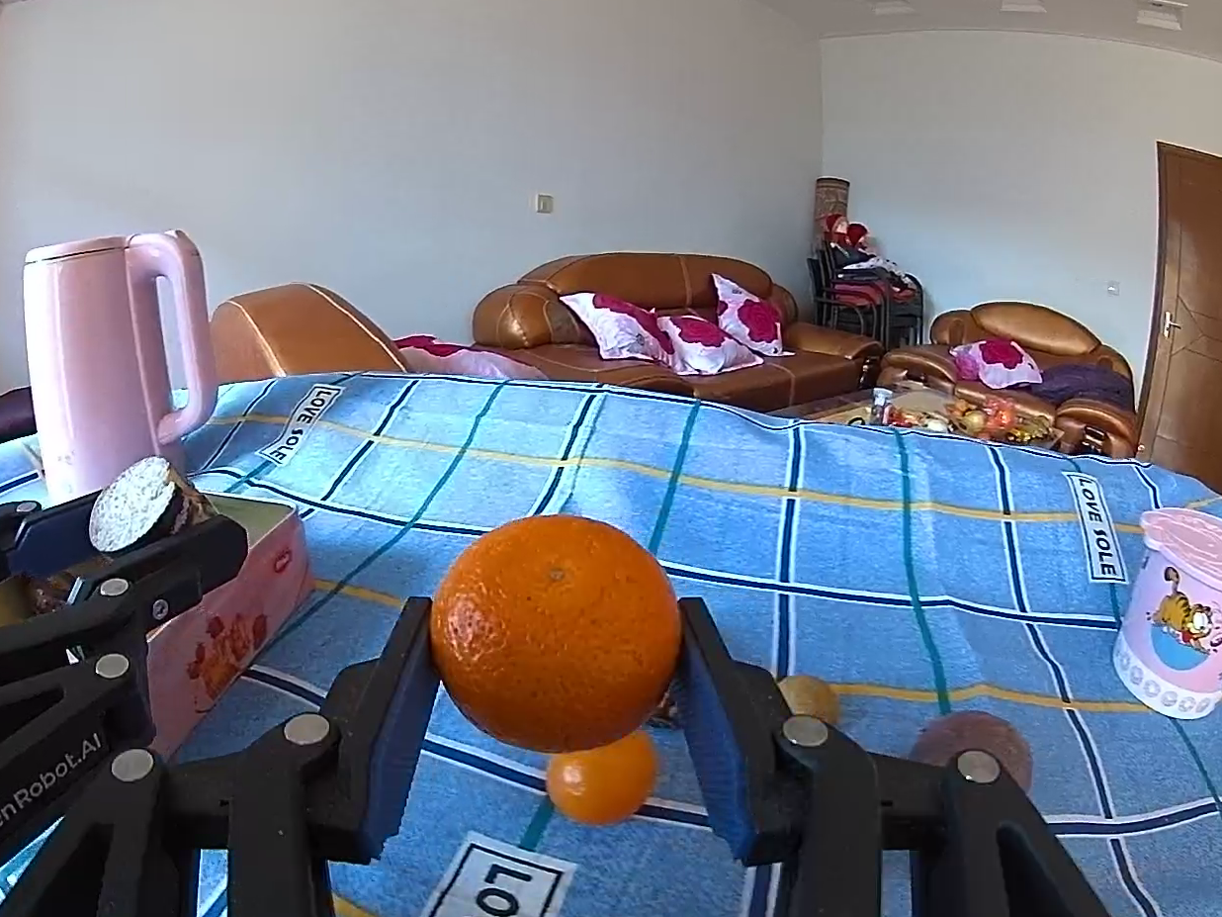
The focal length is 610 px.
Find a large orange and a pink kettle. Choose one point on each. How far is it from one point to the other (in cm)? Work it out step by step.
Large orange: at (556, 623), depth ≈ 9.8 cm
Pink kettle: at (95, 333), depth ≈ 36.6 cm
Offset in the image plane ≈ 37.2 cm
Depth offset = 36.6 − 9.8 = 26.8 cm
Total distance = √(offset in the image plane² + depth offset²) = √(37.2² + 26.8²) = 45.8 cm
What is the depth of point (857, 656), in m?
0.249
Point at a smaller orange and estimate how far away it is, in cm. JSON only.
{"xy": [600, 784], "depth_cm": 17.0}
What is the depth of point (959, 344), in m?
2.944
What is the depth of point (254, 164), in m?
1.945
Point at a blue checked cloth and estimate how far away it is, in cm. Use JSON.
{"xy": [914, 570], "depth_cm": 30.5}
